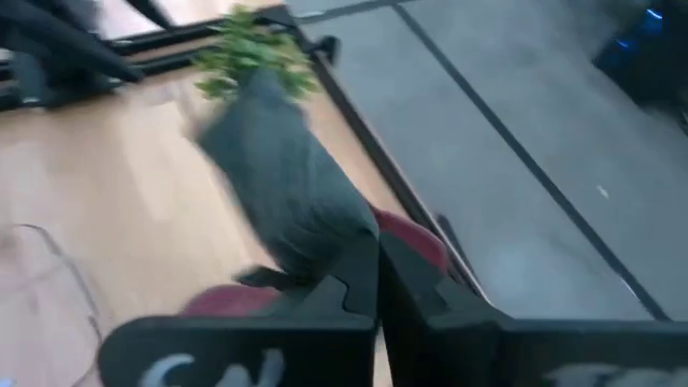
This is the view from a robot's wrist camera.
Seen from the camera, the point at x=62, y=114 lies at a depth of 0.503 m.
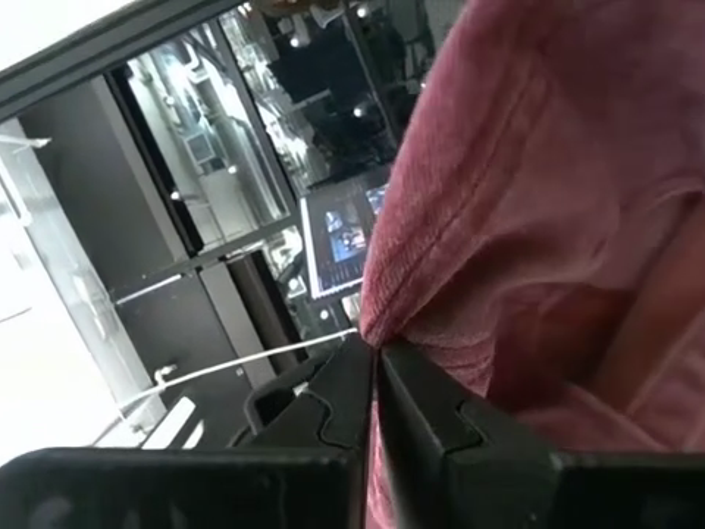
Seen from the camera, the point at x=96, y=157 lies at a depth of 2.750 m.
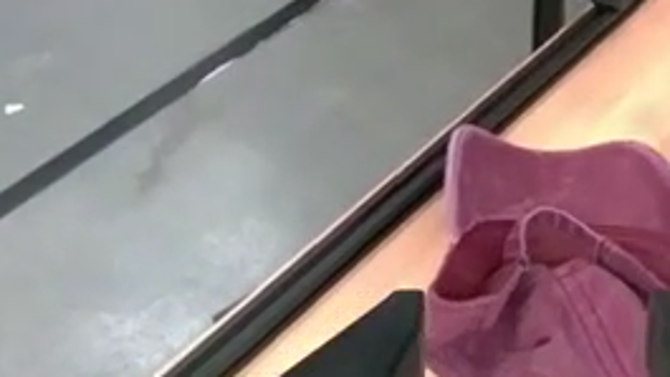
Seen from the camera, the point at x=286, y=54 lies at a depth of 2.132 m.
